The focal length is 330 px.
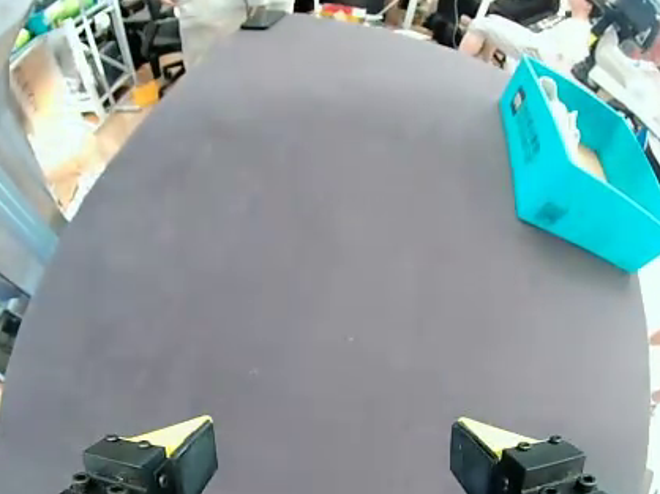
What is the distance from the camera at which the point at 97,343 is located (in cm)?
30.3

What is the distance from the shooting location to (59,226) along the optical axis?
2.087 feet

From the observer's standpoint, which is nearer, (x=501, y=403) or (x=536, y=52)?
(x=501, y=403)

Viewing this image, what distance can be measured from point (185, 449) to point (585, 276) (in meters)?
0.57

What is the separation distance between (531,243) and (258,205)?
0.39 metres

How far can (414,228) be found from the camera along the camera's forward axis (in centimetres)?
42.0

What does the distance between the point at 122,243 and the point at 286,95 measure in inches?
14.37

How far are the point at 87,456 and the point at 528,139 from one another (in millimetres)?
620

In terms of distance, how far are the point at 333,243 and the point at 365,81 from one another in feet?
1.28

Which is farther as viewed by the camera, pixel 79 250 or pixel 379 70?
pixel 379 70

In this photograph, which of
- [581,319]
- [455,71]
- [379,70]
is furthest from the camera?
[455,71]

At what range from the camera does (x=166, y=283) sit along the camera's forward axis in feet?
1.15

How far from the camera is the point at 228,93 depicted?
541 mm

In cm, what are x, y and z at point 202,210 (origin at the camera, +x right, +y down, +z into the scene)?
(-16.2, -5.1, 40.4)

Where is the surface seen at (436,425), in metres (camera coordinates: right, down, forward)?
(0.112, 0.182, 0.297)

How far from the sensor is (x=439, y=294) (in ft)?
1.23

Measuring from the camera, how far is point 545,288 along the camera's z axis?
399mm

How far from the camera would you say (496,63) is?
238.1 centimetres

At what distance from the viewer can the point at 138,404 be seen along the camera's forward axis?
0.28m

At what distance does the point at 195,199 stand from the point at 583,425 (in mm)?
605

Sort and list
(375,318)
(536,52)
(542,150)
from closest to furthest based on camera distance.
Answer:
(375,318) → (542,150) → (536,52)

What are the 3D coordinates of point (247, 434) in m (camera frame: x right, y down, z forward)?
(-0.082, 0.179, 0.277)

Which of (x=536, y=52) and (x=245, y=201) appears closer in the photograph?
(x=245, y=201)
